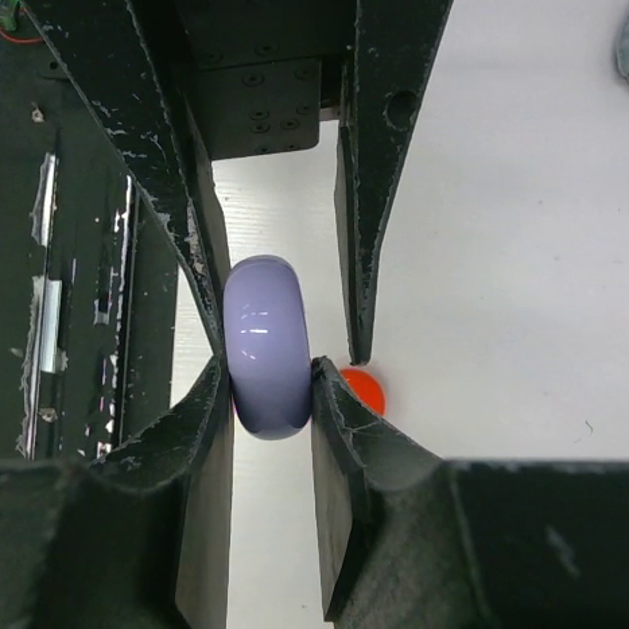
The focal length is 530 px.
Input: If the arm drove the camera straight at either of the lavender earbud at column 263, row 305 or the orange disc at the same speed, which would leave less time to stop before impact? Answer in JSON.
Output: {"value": "the lavender earbud"}
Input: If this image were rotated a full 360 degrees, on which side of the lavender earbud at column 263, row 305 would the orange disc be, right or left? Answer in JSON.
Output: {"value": "right"}
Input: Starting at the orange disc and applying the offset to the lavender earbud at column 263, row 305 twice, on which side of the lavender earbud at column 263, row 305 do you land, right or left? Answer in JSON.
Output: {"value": "left"}
